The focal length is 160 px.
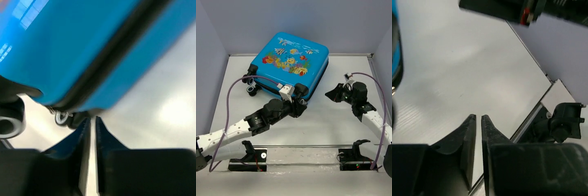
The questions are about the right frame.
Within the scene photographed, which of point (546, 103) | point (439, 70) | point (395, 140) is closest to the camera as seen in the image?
point (395, 140)

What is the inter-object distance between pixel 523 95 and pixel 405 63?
36.0 cm

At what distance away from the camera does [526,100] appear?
1.770ft

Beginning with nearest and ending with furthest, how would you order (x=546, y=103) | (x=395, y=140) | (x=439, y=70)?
1. (x=395, y=140)
2. (x=439, y=70)
3. (x=546, y=103)

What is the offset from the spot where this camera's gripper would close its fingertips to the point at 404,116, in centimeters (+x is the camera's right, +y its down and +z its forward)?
(-15.9, 1.9, 15.9)

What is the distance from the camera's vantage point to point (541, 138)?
454 millimetres

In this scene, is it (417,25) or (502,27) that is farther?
(502,27)

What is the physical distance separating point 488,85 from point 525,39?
0.32 metres

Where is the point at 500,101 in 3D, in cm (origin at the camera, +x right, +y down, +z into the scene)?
(3.1, 0.9, 47.0)

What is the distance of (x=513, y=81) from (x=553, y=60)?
8.97 inches

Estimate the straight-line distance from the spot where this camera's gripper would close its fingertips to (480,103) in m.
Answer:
0.28

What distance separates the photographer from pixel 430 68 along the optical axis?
14.95 inches

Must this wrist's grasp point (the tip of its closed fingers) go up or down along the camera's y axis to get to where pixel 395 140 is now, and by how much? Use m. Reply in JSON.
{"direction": "down", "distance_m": 0.060}

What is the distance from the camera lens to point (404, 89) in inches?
12.88

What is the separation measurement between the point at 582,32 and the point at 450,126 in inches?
23.56

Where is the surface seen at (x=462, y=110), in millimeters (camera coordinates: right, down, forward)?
(-66, 29, 388)

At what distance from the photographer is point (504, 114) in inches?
18.07

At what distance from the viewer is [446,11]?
47.8 cm

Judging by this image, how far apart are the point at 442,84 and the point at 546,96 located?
0.39m

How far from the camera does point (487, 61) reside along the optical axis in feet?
1.64

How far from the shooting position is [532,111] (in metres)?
0.53

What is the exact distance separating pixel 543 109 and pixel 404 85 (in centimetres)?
43.0

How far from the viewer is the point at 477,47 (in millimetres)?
498

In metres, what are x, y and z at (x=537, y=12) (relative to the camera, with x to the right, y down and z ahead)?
(0.059, -0.107, 0.202)

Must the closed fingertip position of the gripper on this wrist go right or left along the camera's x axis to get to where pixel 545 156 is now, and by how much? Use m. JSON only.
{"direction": "right", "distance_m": 0.023}

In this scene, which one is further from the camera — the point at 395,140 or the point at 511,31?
the point at 511,31

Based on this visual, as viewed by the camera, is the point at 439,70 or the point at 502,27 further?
the point at 502,27
